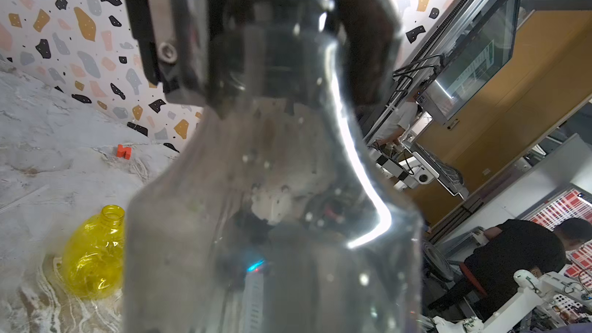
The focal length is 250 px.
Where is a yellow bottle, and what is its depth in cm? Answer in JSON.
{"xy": [95, 253], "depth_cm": 33.1}
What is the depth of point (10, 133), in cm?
46.4
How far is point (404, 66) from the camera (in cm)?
64.3
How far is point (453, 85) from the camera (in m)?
0.581
